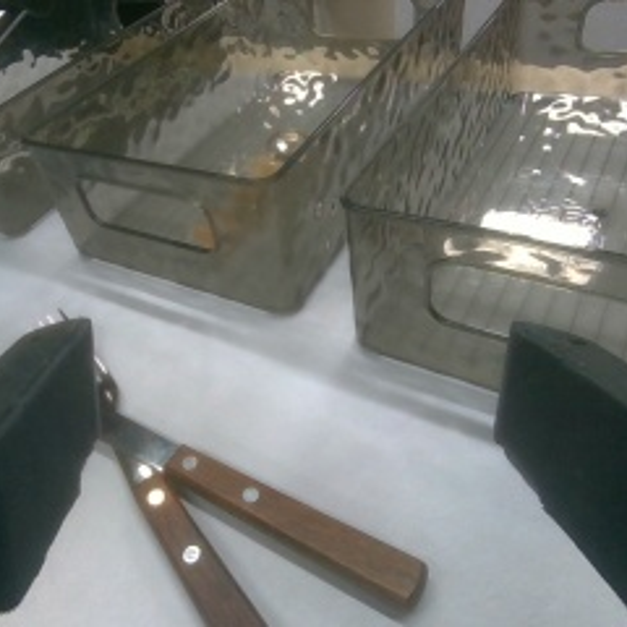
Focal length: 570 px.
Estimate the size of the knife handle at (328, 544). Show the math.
True size ≈ 9.4 cm
Edge pixels: (169, 465), (419, 590)
Size in the image = √((419 − 169)² + (590 − 465)²) = 280 px
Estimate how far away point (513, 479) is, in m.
0.198
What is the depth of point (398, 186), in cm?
24.4
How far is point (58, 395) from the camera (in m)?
0.081
